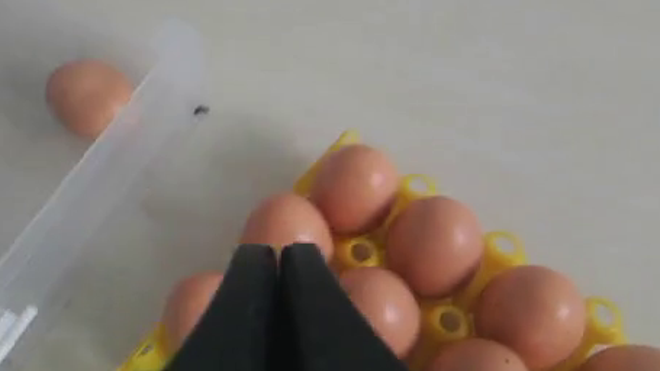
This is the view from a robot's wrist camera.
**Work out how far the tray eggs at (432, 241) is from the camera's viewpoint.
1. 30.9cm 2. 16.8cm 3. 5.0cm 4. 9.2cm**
1

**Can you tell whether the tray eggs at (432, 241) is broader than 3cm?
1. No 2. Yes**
2

